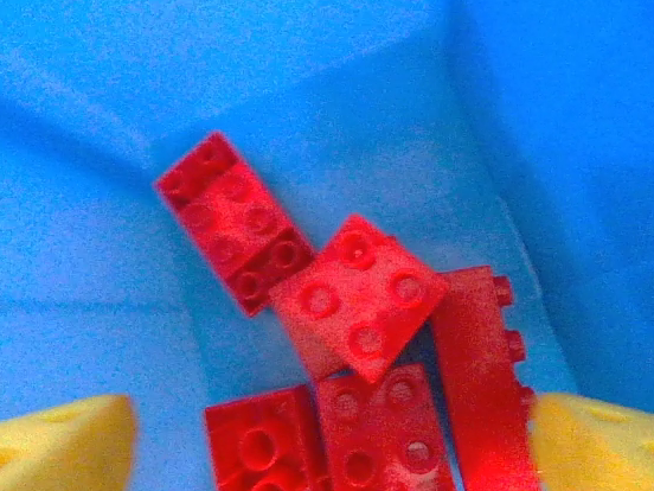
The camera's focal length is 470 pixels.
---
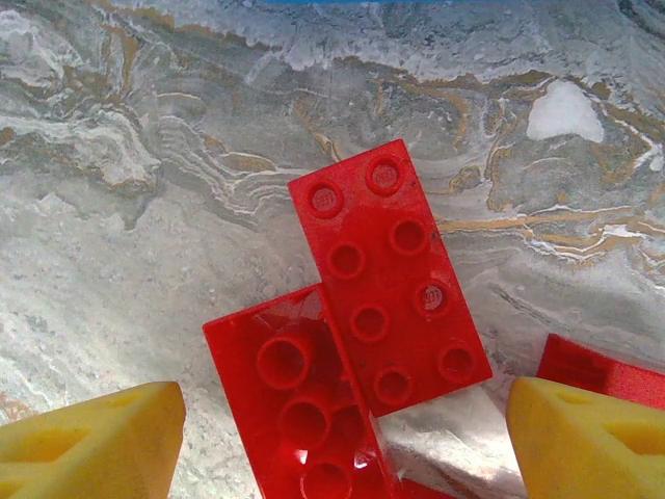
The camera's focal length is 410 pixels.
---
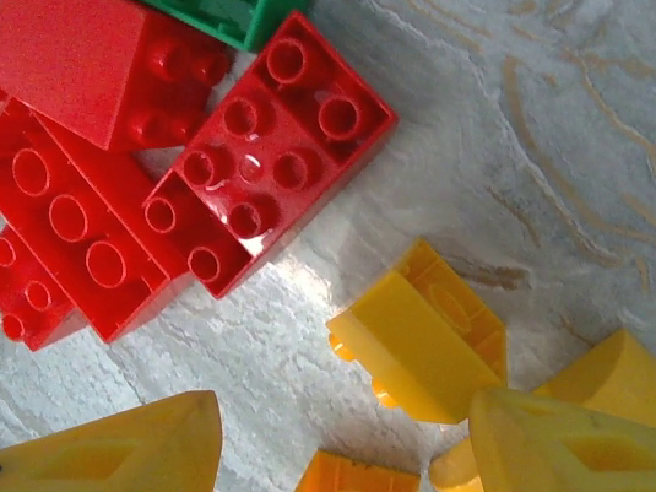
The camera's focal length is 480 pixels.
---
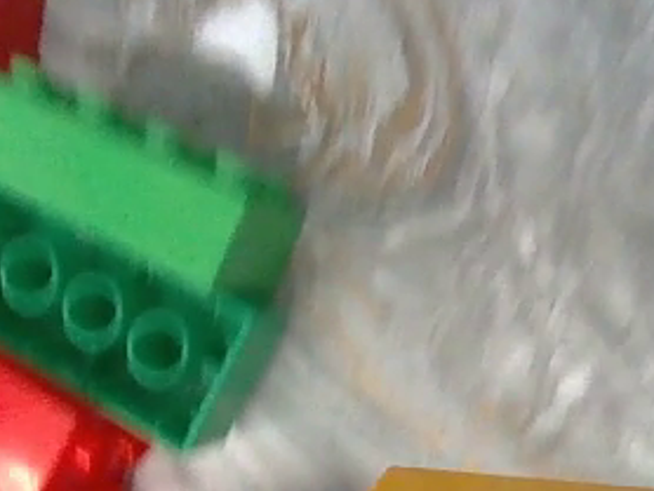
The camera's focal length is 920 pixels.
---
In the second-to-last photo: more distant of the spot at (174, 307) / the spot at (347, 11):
The spot at (174, 307).
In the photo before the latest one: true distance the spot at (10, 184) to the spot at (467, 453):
14.2 centimetres.
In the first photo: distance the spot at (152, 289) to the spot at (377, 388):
9.8 centimetres.
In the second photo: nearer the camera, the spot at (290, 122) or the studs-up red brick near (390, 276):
The studs-up red brick near (390, 276).
